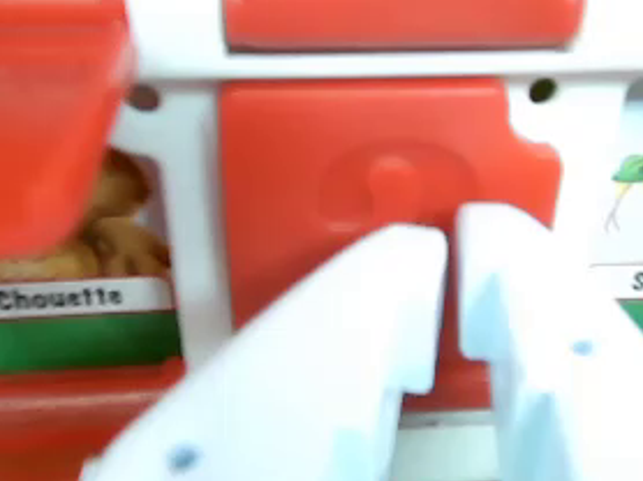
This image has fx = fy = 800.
1. please estimate depth for the Chouette card near (63, 287)
(A) 274 mm
(B) 150 mm
(C) 82 mm
(D) 45 mm
C
2. Estimate the camera's range to the surface at (301, 220).
(A) 35 mm
(B) 128 mm
(C) 242 mm
(D) 67 mm
D
3. In this picture, how far from the camera is the surface at (632, 206)?
(A) 115 mm
(B) 78 mm
(C) 52 mm
B
4. I'd like the distance from the camera to the surface at (213, 156).
(A) 256 mm
(B) 66 mm
(C) 163 mm
(D) 104 mm
B
5. What's the distance to the surface at (237, 246) from the camera position?
(A) 38 mm
(B) 21 mm
(C) 69 mm
(D) 127 mm
C
6. What's the depth of the surface at (355, 274) in this frame?
(A) 120 mm
(B) 61 mm
B
